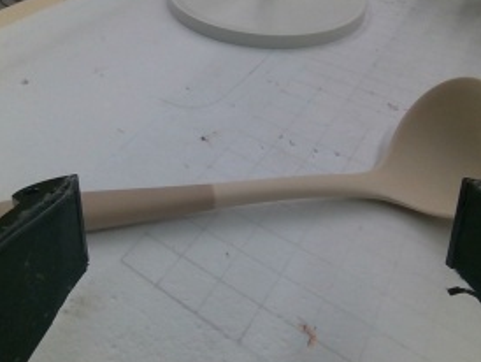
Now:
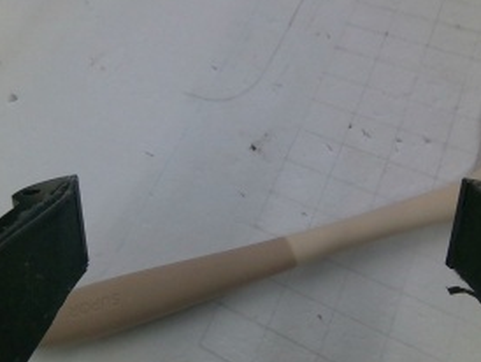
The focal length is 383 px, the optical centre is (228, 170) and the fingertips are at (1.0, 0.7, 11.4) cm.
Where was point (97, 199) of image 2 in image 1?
[70, 152]
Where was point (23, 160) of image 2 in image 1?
[18, 120]
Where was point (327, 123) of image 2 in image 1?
[264, 132]
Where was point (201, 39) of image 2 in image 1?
[182, 71]
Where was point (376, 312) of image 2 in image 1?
[274, 257]
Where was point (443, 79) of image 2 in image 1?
[355, 120]
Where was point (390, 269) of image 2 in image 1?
[291, 229]
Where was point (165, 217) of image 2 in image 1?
[120, 170]
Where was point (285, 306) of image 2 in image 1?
[200, 243]
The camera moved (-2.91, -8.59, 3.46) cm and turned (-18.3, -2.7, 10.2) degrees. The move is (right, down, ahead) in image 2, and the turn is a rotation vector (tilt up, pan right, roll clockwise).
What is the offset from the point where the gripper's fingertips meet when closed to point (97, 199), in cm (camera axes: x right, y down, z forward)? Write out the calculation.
In image 1: (70, 152)
Lens distortion: small
With the camera's turn undone = (70, 152) rotated by (18.3, 2.7, -10.2) degrees = (71, 54)
Shift in y = 54 - 199 = -145 px
Pixels from centre = 54 - 170 = -116 px
Depth = (focal length * move down - pixels from centre * move ahead) / shift = (383 * (-8.59) - (-116) * 3.46) / (-145) = (-3289.97 - (-401.36)) / (-145) = -2888.61 / (-145) = 19.9 cm
Right of the camera = (x - centre x) * depth / focal length = (97 - 228) * 19.9 / 383 = -6.8 cm
Down from the camera = (y - centre y) * depth / focal length = (199 - 170) * 19.9 / 383 = 1.5 cm
From the fingertips = (right, down, depth) - fingertips = (-6.8, 1.5, 19.9) - (1.0, 0.7, 11.4) = (-7.8, 0.8, 8.5) cm
If I closed now, would that point be between the fingertips? no
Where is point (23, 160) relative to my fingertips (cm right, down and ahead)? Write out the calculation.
In image 1: (18, 120)
Lens distortion: small
With the camera's turn undone = (18, 120) rotated by (18.3, 2.7, -10.2) degrees = (8, 30)
Shift in y = 30 - 160 = -130 px
Pixels from centre = 30 - 170 = -140 px
Depth = (focal length * move down - pixels from centre * move ahead) / shift = (383 * (-8.59) - (-140) * 3.46) / (-130) = (-3289.97 - (-484.4)) / (-130) = -2805.57 / (-130) = 21.6 cm
Right of the camera = (x - centre x) * depth / focal length = (23 - 228) * 21.6 / 383 = -11.6 cm
Down from the camera = (y - centre y) * depth / focal length = (160 - 170) * 21.6 / 383 = -0.6 cm
From the fingertips = (right, down, depth) - fingertips = (-11.6, -0.6, 21.6) - (1.0, 0.7, 11.4) = (-12.6, -1.3, 10.2) cm
If I closed now, would that point be between the fingertips? no
